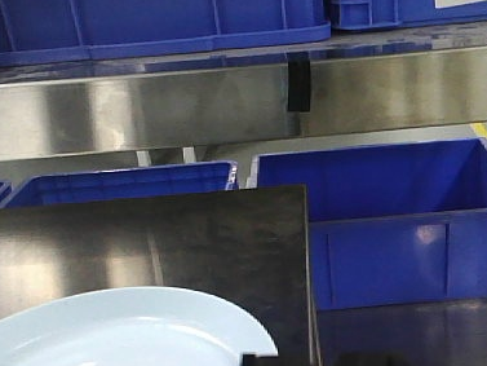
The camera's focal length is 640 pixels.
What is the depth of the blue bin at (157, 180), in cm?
109.6
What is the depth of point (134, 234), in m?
0.483
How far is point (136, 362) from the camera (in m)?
0.333
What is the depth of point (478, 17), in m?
0.692
